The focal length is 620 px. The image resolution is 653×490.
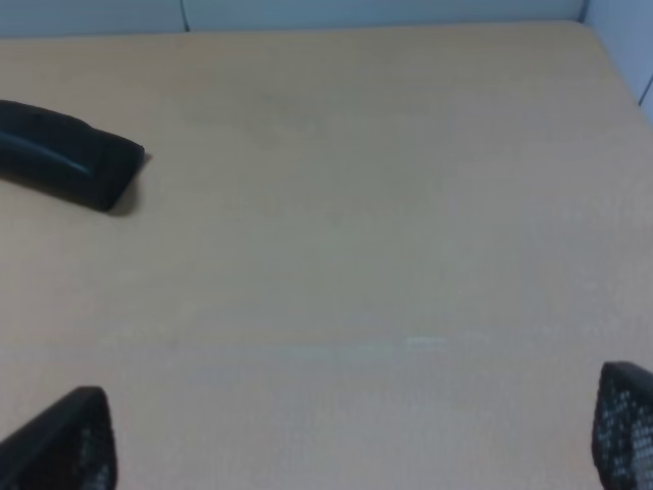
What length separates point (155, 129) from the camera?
1.883ft

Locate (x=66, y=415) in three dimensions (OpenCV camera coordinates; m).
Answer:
(-0.038, 0.025, 0.091)

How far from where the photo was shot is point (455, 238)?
0.49 metres

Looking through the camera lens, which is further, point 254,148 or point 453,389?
point 254,148

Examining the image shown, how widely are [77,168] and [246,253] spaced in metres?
0.14

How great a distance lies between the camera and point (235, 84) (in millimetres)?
622

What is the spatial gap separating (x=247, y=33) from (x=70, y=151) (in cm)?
27.9

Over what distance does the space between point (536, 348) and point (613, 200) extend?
0.17m

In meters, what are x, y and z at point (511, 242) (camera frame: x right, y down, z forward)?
(0.144, -0.003, 0.490)

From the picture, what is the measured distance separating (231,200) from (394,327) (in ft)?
0.58

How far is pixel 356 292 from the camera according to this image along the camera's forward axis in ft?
1.49

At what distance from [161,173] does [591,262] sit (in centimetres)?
35.6

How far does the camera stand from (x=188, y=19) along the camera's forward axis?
0.67m

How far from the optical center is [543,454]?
1.241 feet

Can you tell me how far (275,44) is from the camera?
0.67 meters

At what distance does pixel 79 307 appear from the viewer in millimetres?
442

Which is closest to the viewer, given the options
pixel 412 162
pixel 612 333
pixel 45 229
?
pixel 612 333

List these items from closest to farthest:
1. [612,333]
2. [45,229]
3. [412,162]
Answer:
[612,333], [45,229], [412,162]

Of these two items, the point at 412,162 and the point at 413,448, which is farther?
the point at 412,162

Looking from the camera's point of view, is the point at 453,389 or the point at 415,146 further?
the point at 415,146

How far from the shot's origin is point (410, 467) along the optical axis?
1.219 ft

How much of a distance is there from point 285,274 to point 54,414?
1.228 ft

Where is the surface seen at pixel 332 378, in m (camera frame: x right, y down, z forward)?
(0.002, 0.087, 0.409)
